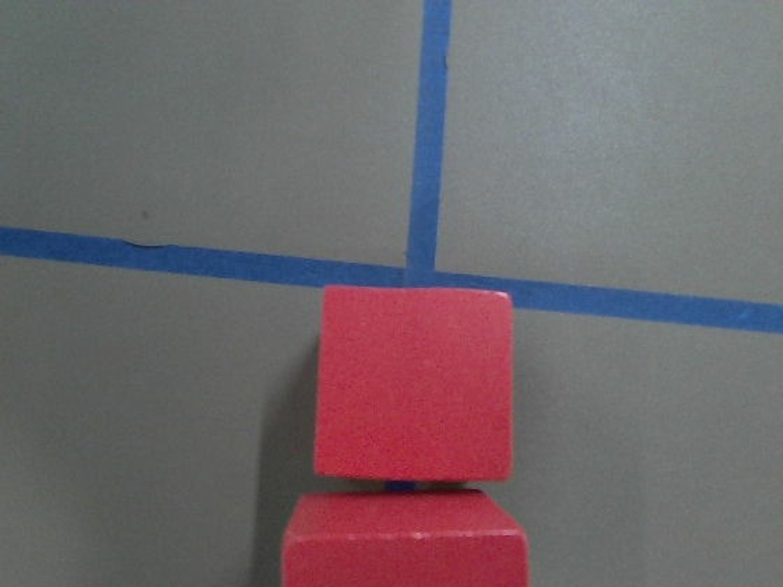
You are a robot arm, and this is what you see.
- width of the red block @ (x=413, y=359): 5 centimeters
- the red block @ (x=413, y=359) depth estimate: 17 centimeters
